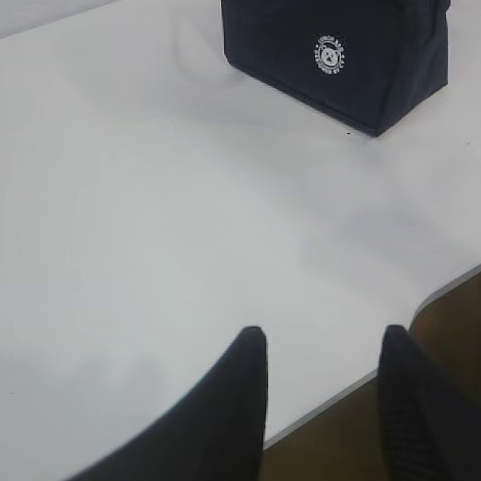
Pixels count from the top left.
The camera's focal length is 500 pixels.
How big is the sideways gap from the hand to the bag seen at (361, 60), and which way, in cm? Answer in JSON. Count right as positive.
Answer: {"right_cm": 3.7}
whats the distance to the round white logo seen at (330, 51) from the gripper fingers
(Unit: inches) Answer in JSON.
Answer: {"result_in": 15.6}
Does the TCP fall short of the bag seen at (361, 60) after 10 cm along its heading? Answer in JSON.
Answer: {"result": true}
